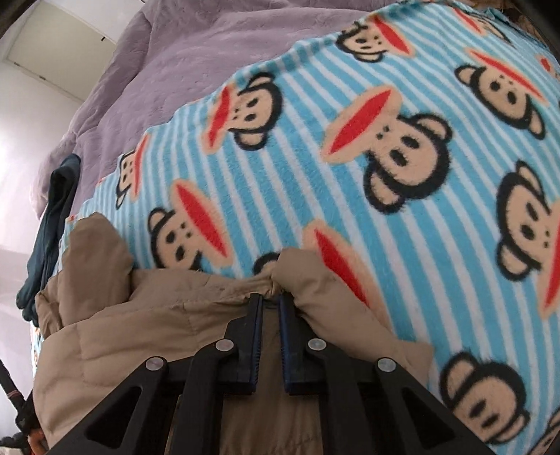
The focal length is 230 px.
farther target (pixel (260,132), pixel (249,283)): pixel (260,132)
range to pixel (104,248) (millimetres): 139
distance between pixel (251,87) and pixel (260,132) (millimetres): 64
